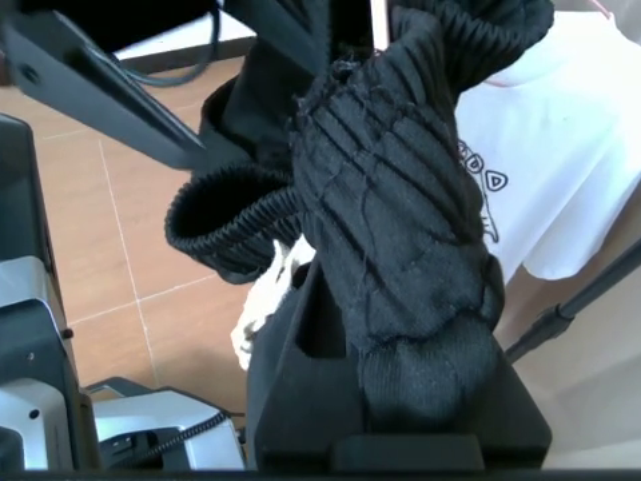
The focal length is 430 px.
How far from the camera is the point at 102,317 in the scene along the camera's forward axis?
132.7cm

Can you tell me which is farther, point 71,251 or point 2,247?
point 71,251

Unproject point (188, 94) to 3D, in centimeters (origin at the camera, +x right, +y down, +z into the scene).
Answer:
(-54.1, -60.1, 179.2)

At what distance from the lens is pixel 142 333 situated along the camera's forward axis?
4.294ft

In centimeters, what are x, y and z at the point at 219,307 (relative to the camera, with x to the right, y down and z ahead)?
(-31.6, 21.1, 136.5)

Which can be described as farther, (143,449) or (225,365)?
(225,365)

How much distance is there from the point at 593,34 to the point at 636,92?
0.096 meters

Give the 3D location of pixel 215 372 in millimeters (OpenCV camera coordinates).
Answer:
(-303, 381, 1259)

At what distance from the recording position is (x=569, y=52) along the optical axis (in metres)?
0.492

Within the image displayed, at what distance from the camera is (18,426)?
0.361 meters

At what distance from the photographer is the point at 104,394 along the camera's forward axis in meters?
0.984

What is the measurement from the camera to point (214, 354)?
4.217 ft

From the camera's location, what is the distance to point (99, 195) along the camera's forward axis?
1557mm

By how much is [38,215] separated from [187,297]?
0.935 metres

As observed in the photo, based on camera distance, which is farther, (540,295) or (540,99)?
(540,295)

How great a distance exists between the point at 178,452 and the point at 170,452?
0.017 m

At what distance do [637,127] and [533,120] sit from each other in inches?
4.80

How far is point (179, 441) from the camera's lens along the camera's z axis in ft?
3.053

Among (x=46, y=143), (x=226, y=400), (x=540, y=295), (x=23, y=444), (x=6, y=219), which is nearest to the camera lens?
(x=23, y=444)

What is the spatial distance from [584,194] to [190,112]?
5.074 ft

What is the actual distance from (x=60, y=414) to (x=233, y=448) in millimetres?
625

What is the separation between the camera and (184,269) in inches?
56.14

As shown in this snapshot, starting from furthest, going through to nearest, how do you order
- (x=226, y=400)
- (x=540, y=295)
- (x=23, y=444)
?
(x=226, y=400) > (x=540, y=295) > (x=23, y=444)
